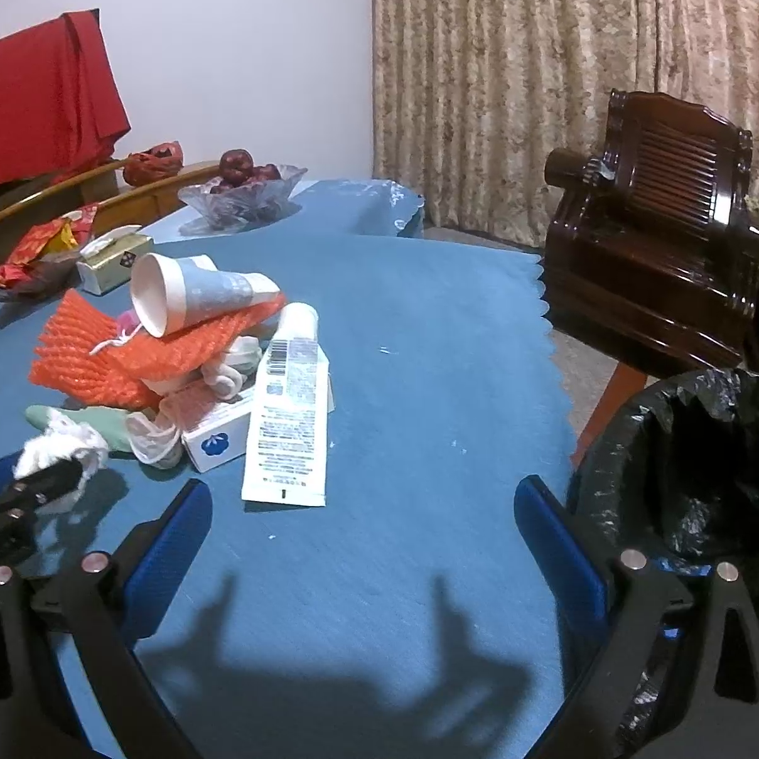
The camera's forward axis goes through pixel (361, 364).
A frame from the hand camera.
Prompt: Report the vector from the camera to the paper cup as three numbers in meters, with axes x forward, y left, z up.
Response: [0.201, 0.099, 0.039]

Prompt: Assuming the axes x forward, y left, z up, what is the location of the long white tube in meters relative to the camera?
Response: [0.225, 0.042, -0.030]

